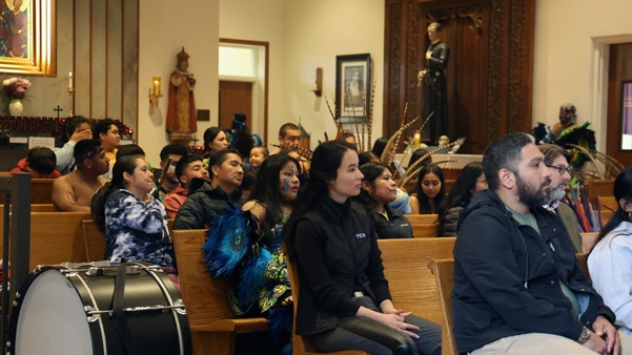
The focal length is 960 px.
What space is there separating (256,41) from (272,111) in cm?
126

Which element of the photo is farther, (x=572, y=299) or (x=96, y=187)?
(x=96, y=187)

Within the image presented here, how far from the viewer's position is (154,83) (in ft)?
40.0

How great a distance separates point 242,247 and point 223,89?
11965 millimetres

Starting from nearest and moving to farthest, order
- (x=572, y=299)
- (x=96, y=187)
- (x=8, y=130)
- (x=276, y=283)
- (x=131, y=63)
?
1. (x=572, y=299)
2. (x=276, y=283)
3. (x=96, y=187)
4. (x=8, y=130)
5. (x=131, y=63)

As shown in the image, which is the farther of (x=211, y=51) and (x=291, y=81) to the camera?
(x=291, y=81)

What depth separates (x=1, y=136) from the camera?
10.1 m

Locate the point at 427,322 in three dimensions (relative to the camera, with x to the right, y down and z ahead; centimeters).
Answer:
(44, 58, 378)

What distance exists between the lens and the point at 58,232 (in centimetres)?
477

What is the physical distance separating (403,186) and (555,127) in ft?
18.9

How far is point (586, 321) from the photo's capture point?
3238 mm

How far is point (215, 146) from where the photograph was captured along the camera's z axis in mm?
7928

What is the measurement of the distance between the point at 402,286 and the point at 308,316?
605 mm

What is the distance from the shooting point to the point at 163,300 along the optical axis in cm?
330

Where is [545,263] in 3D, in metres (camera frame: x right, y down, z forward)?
(0.74, 0.28, 3.09)

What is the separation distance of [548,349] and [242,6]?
541 inches

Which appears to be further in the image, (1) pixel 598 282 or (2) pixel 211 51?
(2) pixel 211 51

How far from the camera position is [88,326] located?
10.2ft

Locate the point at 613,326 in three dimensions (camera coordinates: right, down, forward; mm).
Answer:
(1032, 516, 3307)

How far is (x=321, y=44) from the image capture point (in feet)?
52.1

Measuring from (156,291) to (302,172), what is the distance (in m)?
2.11

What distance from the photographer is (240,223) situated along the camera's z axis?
4.33 metres

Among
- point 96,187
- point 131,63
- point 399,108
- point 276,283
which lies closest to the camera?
point 276,283
